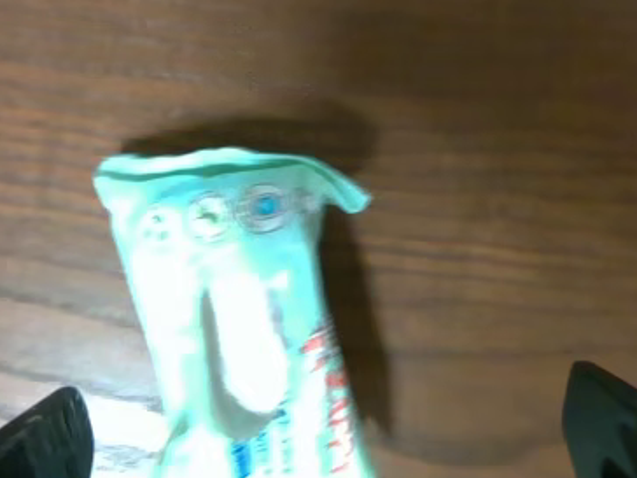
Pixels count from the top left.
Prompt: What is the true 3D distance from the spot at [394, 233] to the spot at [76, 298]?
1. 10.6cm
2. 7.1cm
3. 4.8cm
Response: 1

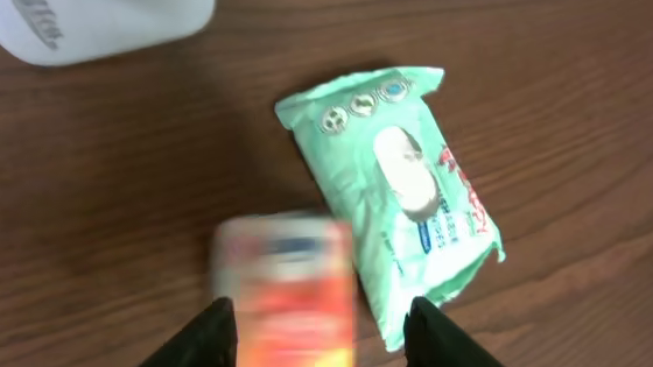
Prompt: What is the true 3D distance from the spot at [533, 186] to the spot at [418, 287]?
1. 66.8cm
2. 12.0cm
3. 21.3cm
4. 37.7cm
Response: 2

